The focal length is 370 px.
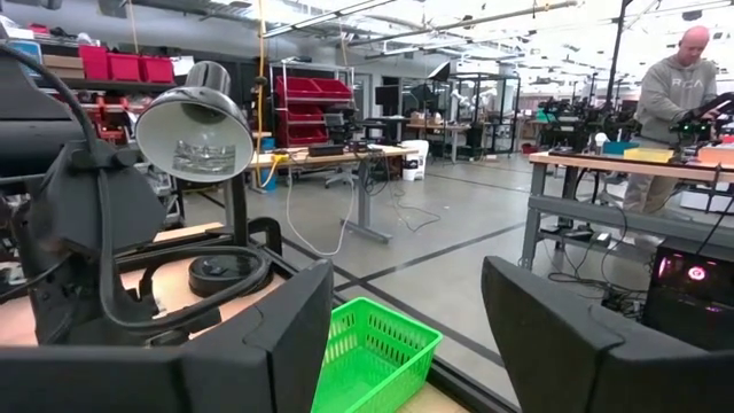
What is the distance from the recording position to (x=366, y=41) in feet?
18.09

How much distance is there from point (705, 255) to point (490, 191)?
317.1 centimetres

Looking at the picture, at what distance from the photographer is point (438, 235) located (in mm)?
3239

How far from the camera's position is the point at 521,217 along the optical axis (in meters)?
3.77

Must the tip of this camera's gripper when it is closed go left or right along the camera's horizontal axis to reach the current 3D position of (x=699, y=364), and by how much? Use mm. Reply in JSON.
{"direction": "right", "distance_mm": 28}

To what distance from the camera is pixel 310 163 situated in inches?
97.87

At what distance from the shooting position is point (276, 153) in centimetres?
256.0

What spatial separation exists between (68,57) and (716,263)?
3.14 meters

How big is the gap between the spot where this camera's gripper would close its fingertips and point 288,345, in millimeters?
50

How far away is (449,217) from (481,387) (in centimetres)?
348.0

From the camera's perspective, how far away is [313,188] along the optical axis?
491.3 cm

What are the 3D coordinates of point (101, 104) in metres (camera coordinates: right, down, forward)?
(-1.324, -0.508, 1.811)

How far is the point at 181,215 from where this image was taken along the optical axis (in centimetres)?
216.4

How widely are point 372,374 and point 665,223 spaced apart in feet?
7.21

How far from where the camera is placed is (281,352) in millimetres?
63

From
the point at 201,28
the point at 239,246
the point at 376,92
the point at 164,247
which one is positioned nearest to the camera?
the point at 239,246

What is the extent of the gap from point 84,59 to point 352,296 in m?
1.82

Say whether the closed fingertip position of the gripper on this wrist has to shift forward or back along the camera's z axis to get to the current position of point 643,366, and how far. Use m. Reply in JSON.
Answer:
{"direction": "back", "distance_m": 0.058}

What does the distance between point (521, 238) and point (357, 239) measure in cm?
141.9

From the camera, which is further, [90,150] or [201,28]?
[201,28]

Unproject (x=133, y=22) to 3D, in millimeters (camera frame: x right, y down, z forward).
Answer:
(-2663, -2097, 4139)

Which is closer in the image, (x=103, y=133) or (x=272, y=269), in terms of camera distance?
(x=272, y=269)

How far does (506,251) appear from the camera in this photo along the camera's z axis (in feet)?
9.55

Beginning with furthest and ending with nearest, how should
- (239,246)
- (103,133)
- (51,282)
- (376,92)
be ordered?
1. (376,92)
2. (103,133)
3. (239,246)
4. (51,282)

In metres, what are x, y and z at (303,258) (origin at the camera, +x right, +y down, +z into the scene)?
(-0.489, 0.380, 2.762)

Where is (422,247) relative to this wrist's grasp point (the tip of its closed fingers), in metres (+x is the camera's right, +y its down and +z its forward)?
(0.424, 0.301, 2.893)

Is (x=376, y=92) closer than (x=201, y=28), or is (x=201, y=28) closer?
(x=201, y=28)
